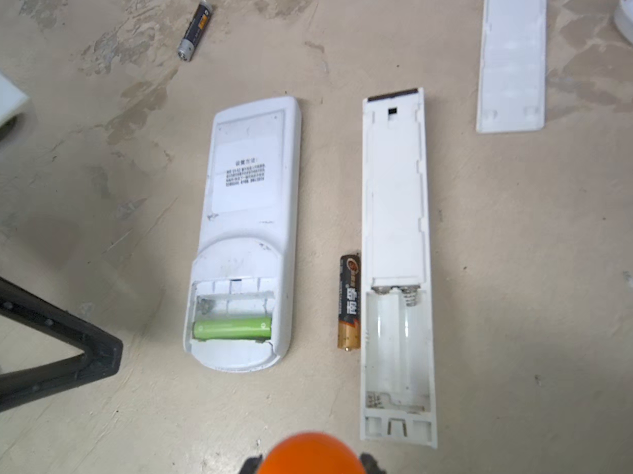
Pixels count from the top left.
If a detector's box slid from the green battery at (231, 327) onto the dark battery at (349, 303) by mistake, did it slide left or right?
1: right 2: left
1: right
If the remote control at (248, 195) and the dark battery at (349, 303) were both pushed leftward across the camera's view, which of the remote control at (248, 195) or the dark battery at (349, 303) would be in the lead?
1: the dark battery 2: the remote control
2: the remote control
